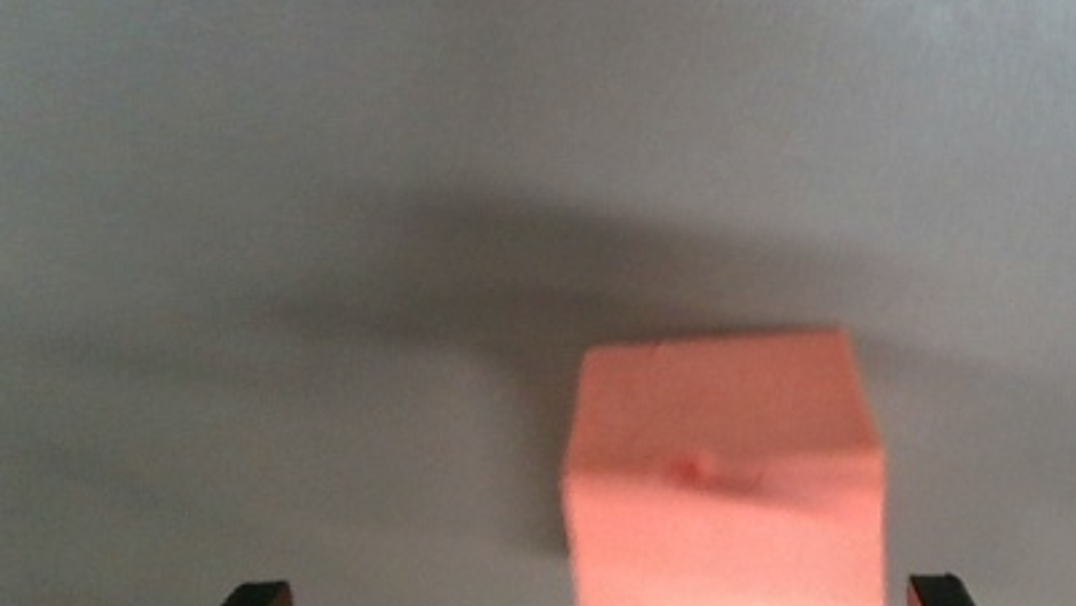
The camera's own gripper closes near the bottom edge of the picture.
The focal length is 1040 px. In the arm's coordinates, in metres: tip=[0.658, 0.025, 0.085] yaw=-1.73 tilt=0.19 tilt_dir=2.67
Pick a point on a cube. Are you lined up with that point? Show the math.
Cube: at (728, 561)
Spot straight below the gripper: (625, 472)
Gap right in the image ≈ 0.020 m
Gap up in the image ≈ -0.016 m
Image right, in the arm's axes = (cos(yaw), sin(yaw)) = (cos(-1.73), sin(-1.73)) = (-0.159, -0.987)
Image up, in the arm's axes = (-sin(yaw), cos(yaw)) = (0.987, -0.159)
Move = gap right × image right + gap up × image up = 0.020 × (-0.159, -0.987) + (-0.016) × (0.987, -0.159) = (-0.019, -0.017) m
Goal = tip + move = (0.658, 0.025) + (-0.019, -0.017) = (0.639, 0.008) m
Distance to move = √((-0.019)² + (-0.017)²) = 0.025 m
Lined up (within 0.02 m)? 0.025 ≥ 0.02, so no
